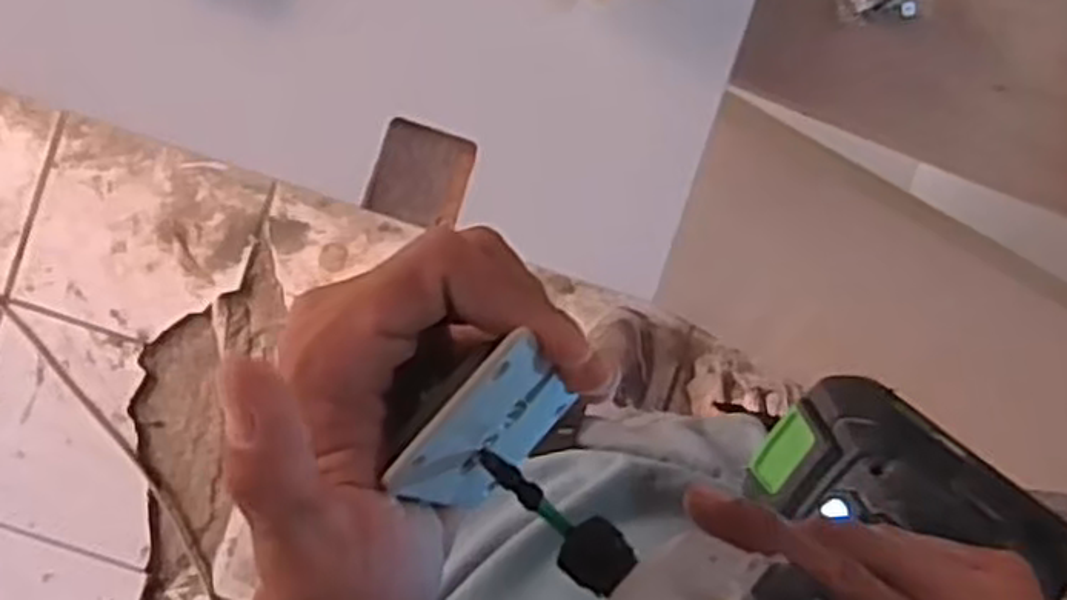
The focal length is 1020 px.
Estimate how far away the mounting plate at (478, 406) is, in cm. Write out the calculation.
Endpoints: (386, 491), (539, 347)
Real span ≈ 6.0 cm
Span in the image = √((539 - 386)² + (491 - 347)²) = 210 px
Depth = focal length · real span / span in the image = 1020 · 6.0 / 210 = 29.1 cm
